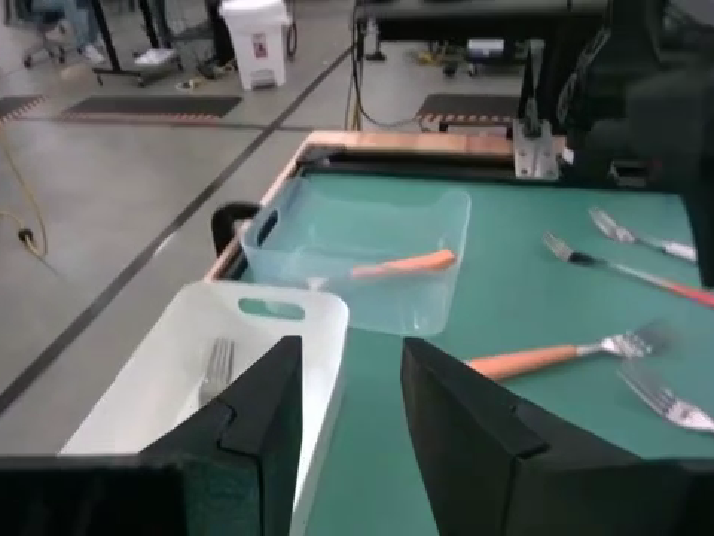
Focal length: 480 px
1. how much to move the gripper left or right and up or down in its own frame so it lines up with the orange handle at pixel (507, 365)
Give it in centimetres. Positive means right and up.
14.4, -14.1
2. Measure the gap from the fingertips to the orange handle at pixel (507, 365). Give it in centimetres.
30.7
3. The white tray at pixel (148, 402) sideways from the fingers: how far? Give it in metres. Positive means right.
-0.121
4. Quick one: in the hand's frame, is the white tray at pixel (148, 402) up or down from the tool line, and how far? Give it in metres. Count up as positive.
-0.141
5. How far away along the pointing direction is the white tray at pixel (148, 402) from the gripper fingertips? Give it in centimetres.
18.2
